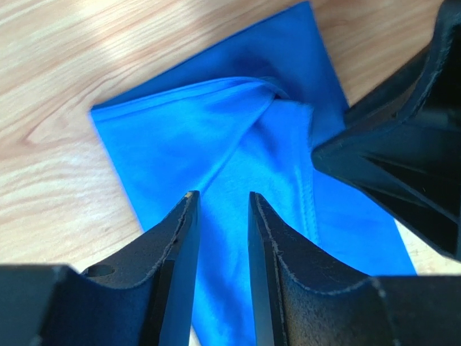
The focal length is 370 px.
What is the separation between the fingertips and the pucker @ (280,98)? Roughly is fine. Close to 8 cm.
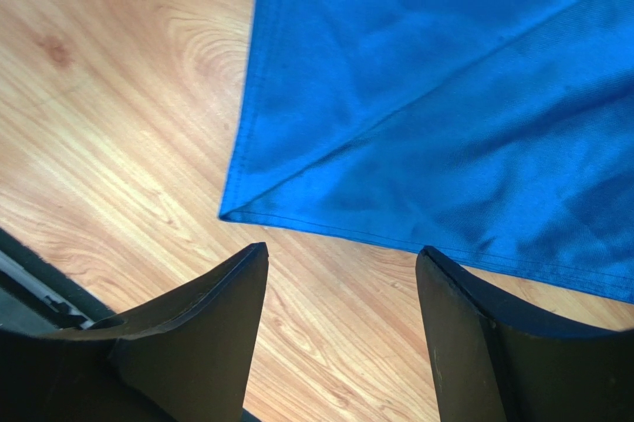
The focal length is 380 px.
What is the separation between the fingertips and the napkin @ (499,113)? Roughly is fine. Close to 10 cm.
